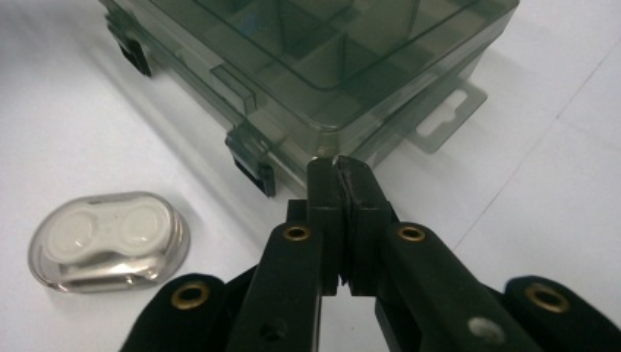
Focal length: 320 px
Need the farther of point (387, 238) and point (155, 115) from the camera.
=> point (155, 115)
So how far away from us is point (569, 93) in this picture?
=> ~6.9 inches
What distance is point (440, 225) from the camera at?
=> ~5.8 inches
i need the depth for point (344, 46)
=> ~6.0 inches
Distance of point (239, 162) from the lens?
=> ~6.2 inches
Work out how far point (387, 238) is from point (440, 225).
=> ~3.5 inches
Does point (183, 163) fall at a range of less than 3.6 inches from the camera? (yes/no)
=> no
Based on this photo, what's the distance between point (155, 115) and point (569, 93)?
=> ~9.3 inches
